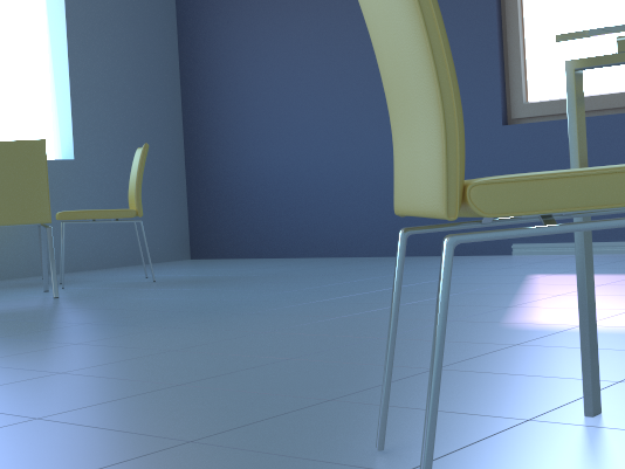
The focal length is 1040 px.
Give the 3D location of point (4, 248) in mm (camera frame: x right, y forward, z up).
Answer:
(-1825, 6079, -83)

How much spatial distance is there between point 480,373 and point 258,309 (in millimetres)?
1580

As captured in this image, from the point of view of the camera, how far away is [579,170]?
1.12 m

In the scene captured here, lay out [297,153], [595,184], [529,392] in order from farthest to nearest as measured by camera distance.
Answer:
[297,153], [529,392], [595,184]

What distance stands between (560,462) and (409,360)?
91cm

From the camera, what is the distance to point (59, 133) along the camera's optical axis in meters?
6.58

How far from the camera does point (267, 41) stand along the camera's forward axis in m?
6.73

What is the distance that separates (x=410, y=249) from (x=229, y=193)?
4.84ft

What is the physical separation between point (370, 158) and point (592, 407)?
15.4ft

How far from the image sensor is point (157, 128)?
7.07 metres

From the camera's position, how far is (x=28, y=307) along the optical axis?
4151 mm

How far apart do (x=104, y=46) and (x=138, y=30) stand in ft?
1.08

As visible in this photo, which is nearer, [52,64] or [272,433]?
[272,433]

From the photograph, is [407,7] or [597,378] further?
[597,378]

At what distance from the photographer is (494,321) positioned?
2.89 m

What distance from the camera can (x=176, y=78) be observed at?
7.21 m

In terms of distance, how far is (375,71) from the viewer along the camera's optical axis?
621 centimetres

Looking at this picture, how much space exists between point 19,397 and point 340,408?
2.28ft

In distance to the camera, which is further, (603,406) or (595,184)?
(603,406)

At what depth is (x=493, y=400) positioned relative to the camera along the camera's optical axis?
180 cm

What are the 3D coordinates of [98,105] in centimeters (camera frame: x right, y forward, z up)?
(-139, 667, 84)

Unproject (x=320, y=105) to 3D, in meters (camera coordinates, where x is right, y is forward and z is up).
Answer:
(0.05, 6.49, 0.81)

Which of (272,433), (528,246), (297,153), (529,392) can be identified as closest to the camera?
(272,433)
